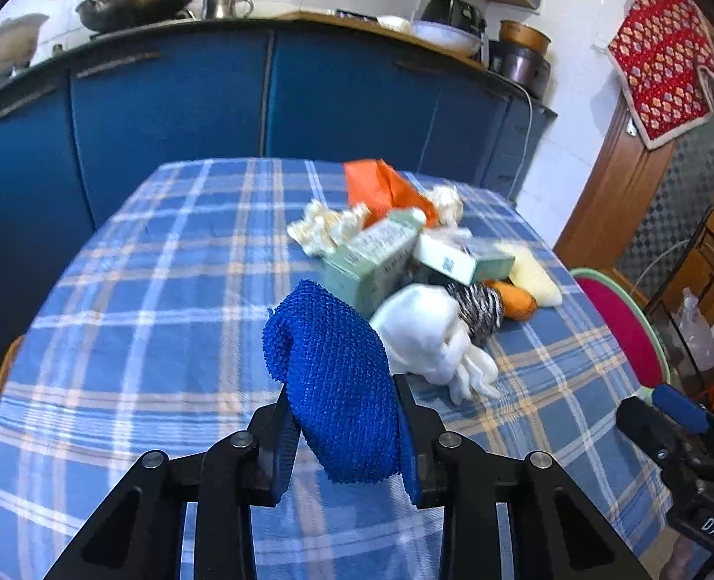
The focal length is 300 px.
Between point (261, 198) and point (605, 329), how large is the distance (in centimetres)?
41.8

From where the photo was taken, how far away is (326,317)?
0.098 metres

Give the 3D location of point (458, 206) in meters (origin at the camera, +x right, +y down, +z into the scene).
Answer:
(0.107, -0.088, 0.301)

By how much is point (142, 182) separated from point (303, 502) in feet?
1.945

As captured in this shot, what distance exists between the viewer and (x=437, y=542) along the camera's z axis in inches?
4.33

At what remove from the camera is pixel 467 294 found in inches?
7.52

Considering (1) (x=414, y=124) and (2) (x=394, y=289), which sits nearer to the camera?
(2) (x=394, y=289)

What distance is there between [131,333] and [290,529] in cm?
16.1

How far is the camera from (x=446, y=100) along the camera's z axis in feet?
2.329

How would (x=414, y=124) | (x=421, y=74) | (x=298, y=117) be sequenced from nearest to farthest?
(x=298, y=117)
(x=421, y=74)
(x=414, y=124)

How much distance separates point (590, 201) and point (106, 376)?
4.823 feet

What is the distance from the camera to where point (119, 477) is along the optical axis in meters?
0.099

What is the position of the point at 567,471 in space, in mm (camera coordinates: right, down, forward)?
(143, 119, 140)

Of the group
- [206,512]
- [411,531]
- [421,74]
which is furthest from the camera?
[421,74]

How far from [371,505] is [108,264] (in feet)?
0.920

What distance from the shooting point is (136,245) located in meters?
0.232

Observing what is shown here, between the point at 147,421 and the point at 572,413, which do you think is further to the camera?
the point at 572,413

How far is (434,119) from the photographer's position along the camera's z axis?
2.421 ft

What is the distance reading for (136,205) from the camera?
0.929 ft

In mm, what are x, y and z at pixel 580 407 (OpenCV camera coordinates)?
(177, 90, 179)

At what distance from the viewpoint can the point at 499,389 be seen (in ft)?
0.606

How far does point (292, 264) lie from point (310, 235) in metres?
0.028

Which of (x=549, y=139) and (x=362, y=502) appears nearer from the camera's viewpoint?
(x=362, y=502)
